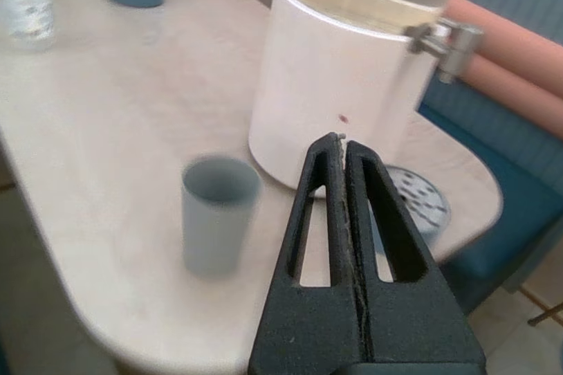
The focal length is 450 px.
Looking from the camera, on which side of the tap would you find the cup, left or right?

left

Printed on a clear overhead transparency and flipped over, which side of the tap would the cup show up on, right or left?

right

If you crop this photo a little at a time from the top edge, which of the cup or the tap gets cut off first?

the tap

